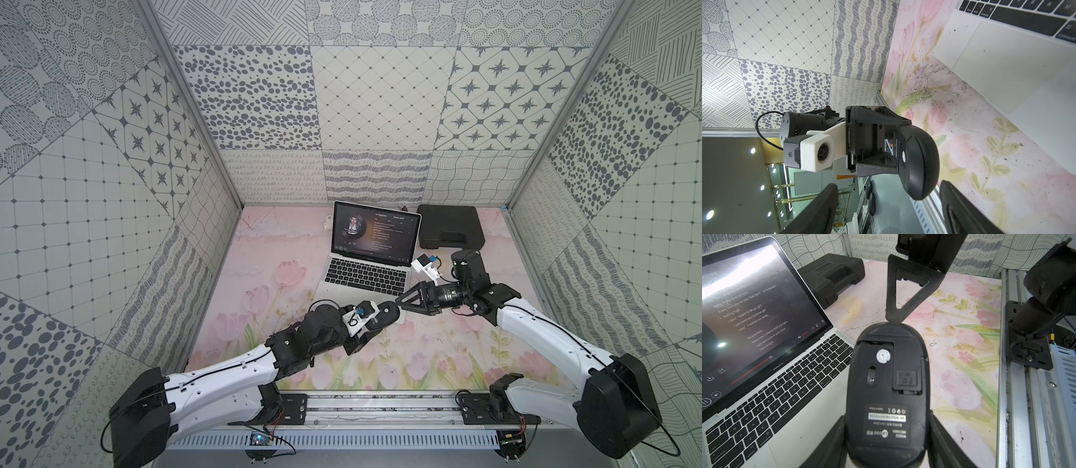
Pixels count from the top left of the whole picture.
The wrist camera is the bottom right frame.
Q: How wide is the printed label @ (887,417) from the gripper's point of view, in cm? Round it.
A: 3 centimetres
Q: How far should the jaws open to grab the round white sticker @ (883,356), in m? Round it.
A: 0.01 metres
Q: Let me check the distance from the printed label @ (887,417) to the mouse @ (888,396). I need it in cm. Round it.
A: 1 centimetre
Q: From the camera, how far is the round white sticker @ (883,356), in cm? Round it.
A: 9 centimetres
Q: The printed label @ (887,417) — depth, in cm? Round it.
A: 8 centimetres
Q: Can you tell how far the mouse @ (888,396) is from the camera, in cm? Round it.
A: 8 centimetres
